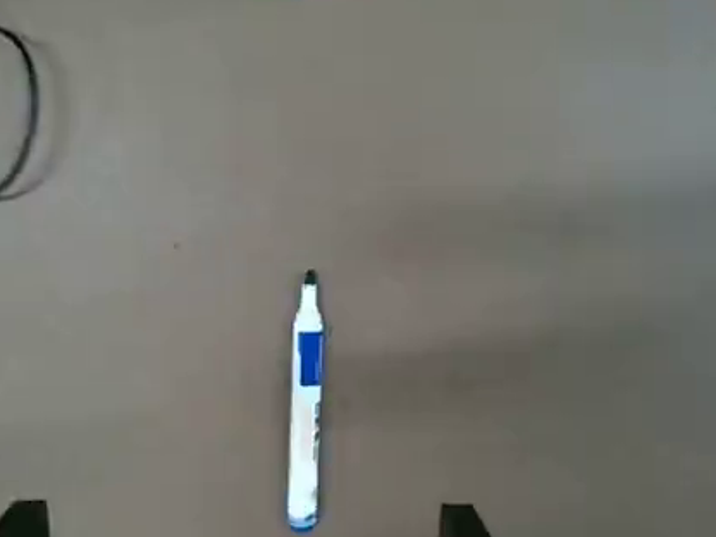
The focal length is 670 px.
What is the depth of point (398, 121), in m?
0.334
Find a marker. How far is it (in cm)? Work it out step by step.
Position in the image: (308, 334)
Edge pixels: (301, 531), (311, 271)
Span in pixels = sqrt((311 - 301)^2 + (531 - 271)^2) = 260 px
Real span: about 13.9 cm
Depth = focal length * real span / span in pixels = 670 * 13.9 / 260 = 35.8 cm
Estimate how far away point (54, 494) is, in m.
0.364
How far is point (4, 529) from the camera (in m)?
0.123
